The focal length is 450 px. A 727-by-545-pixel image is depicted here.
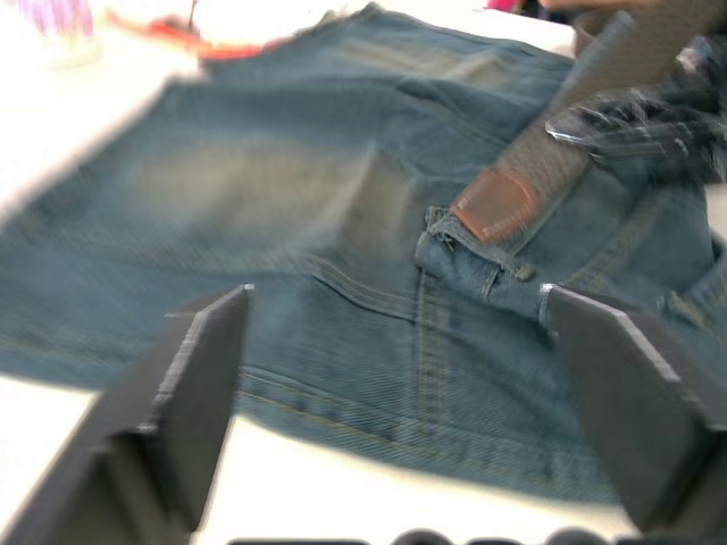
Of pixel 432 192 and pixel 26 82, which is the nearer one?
pixel 432 192

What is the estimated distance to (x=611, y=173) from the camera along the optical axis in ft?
0.789

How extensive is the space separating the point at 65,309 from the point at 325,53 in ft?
1.114

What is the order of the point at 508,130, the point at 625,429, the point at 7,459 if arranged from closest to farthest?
the point at 625,429
the point at 7,459
the point at 508,130

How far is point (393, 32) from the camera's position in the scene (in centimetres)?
50.1

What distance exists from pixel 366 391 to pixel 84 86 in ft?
1.252

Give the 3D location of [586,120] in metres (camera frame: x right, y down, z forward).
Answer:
(0.120, -0.080, 0.242)

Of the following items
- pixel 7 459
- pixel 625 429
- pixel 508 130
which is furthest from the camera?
pixel 508 130

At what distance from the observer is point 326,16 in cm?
49.7

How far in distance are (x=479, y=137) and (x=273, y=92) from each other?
0.539 feet

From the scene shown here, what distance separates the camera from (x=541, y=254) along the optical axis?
0.677 ft

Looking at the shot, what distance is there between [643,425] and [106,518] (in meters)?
0.077

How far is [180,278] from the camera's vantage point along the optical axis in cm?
21.6

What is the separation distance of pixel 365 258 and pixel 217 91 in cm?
21.9

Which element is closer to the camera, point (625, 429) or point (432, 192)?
point (625, 429)

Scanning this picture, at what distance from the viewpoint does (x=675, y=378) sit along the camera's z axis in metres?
0.064

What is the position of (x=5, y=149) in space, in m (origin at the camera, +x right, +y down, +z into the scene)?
(-0.247, -0.082, 0.304)

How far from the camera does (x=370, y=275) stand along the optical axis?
211 millimetres

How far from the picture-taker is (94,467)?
0.177 feet

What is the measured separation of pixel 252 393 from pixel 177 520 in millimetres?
100

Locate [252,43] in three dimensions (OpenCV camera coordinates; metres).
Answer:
(-0.110, -0.220, 0.435)

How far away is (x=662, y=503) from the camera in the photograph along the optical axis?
0.066 meters
